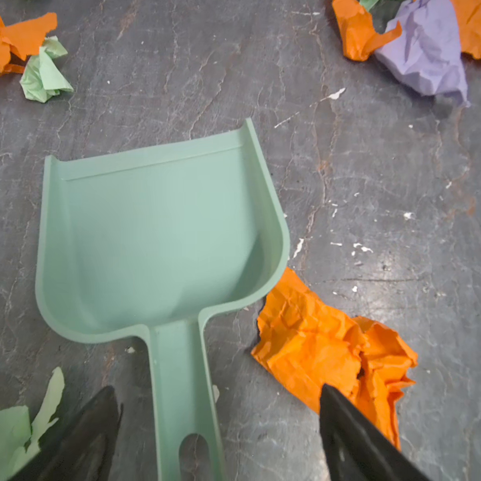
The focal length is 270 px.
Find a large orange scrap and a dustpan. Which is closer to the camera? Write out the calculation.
Large orange scrap: at (315, 348), depth ≈ 14.2 cm
Dustpan: at (165, 236), depth ≈ 17.9 cm
Compare the depths: 14.2 < 17.9
Closer: large orange scrap
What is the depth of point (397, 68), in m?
0.204
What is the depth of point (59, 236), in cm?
17.3
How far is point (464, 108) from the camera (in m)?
0.208
